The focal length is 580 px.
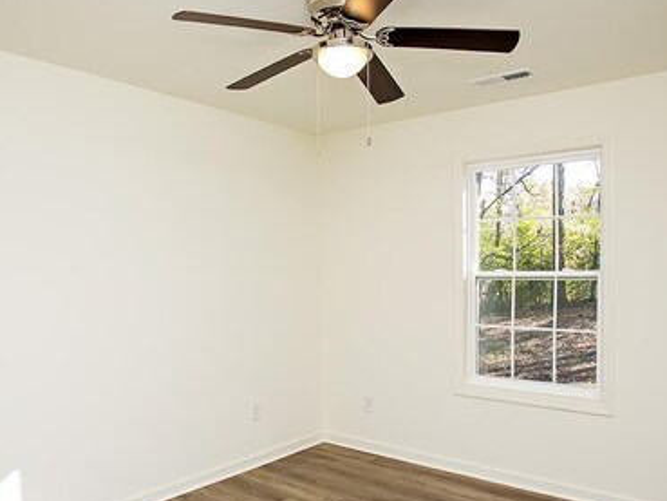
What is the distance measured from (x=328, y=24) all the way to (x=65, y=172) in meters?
1.74

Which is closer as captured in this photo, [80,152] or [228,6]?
[228,6]

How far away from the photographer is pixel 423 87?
356 cm

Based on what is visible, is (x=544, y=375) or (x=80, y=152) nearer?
(x=80, y=152)

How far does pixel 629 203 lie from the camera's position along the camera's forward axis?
11.2 ft

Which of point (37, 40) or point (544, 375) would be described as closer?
point (37, 40)

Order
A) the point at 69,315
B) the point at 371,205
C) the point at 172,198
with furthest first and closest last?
1. the point at 371,205
2. the point at 172,198
3. the point at 69,315

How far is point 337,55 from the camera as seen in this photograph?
7.08 feet

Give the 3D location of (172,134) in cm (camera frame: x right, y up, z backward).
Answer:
(-102, 72, -367)

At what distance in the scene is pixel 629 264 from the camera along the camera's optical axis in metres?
3.40

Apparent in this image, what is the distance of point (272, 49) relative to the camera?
2906mm

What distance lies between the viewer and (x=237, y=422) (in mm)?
4010

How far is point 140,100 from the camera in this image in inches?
137

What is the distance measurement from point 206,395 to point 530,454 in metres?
2.16

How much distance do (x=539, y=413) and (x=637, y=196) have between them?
144cm

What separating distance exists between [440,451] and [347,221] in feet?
6.16

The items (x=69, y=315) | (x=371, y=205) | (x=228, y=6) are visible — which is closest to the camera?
(x=228, y=6)

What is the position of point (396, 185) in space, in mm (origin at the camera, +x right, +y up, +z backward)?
(466, 474, -4369)

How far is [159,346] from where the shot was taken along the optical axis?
354 cm

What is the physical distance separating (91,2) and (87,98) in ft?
3.03

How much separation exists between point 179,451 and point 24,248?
158 cm

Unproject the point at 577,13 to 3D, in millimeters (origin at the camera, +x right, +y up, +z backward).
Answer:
(1044, 1008, -2595)

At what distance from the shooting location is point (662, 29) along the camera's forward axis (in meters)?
2.76
